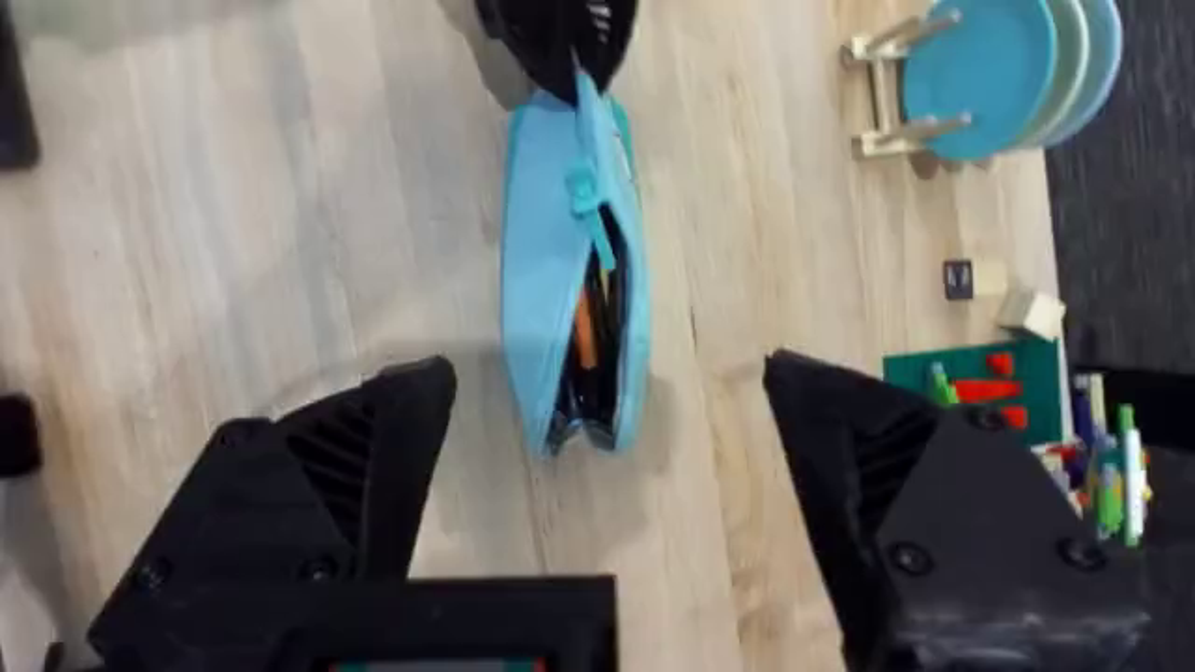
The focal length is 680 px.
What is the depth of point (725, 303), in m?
0.491
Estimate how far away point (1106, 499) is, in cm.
45.2
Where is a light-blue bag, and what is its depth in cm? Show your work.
Position in the image: (570, 161)
Edge pixels: (575, 109), (575, 430)
Size in the image = 430 − 109 = 321 px
Actual size ≈ 19.0 cm
Depth = focal length × actual size / size in the image = 680 × 19.0 / 321 = 40.2 cm
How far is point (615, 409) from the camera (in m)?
0.419
